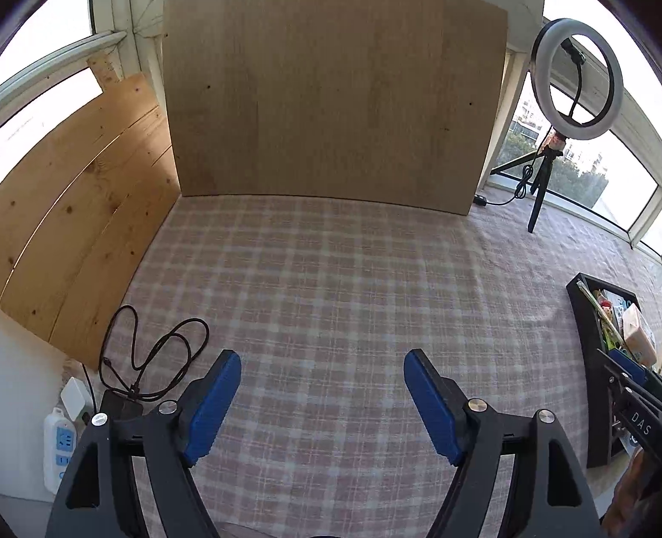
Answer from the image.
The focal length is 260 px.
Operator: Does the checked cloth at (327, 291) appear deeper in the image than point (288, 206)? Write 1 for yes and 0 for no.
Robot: 0
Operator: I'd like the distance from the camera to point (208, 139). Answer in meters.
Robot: 0.361
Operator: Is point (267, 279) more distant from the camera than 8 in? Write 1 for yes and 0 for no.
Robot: 1
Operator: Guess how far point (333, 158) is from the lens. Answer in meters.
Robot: 0.386
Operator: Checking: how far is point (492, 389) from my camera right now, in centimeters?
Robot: 24.9
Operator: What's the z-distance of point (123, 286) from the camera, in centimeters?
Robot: 29.7
